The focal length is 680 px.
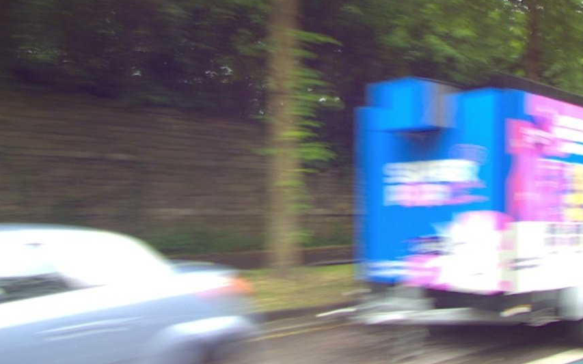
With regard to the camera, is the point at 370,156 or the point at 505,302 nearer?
the point at 505,302

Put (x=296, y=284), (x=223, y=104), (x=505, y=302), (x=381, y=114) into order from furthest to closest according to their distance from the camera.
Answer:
(x=223, y=104) → (x=296, y=284) → (x=381, y=114) → (x=505, y=302)

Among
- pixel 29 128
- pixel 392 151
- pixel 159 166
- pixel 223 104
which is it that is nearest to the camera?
pixel 392 151

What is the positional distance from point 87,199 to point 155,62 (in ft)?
14.9

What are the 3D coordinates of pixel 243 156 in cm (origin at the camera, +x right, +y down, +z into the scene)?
(-117, -58, 1645)

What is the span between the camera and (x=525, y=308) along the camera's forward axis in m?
6.72

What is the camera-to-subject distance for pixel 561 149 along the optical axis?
7.33 m

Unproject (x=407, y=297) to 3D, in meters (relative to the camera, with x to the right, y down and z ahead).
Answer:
(1.12, 1.08, 6.71)

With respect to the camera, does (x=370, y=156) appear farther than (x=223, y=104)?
No

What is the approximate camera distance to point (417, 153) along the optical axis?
7417 millimetres

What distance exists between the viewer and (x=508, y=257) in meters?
6.79

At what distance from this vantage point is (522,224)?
6723 mm

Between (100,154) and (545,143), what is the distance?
922 centimetres

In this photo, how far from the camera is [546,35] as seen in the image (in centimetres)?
1671

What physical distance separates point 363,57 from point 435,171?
11473 mm

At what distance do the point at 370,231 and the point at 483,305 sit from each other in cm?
156

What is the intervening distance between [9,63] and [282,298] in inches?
286

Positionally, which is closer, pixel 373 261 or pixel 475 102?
pixel 475 102

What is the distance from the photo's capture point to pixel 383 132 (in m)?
7.73

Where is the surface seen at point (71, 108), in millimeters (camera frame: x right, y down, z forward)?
(-4442, -1438, 13375)

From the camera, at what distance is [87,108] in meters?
13.6

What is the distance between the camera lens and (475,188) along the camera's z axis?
22.7 feet

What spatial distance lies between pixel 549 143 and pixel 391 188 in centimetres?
163
